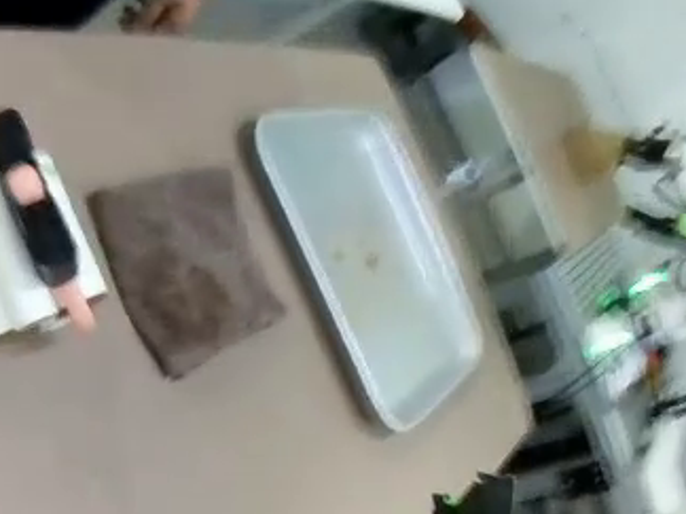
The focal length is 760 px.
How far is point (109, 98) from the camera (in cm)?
63.8
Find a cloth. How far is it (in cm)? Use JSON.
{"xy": [195, 297], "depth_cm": 62.3}
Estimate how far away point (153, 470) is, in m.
0.551
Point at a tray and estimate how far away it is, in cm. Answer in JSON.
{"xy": [356, 212], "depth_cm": 88.4}
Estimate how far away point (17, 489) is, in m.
0.466
